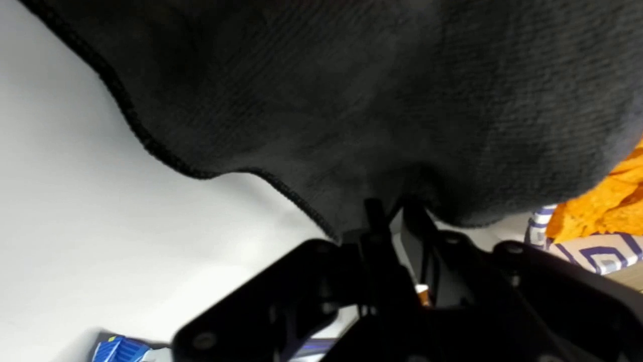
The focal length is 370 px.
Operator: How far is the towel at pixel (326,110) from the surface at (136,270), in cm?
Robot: Somewhere around 14.3 centimetres.
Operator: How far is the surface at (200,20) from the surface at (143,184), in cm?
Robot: Somewhere around 8.4 centimetres.
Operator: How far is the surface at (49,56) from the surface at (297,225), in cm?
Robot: Somewhere around 13.5 centimetres.
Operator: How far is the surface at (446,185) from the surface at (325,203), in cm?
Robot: Somewhere around 5.5 centimetres.
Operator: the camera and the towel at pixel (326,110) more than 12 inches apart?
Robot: No.
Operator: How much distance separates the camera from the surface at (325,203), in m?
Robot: Somewhere near 0.171 metres.
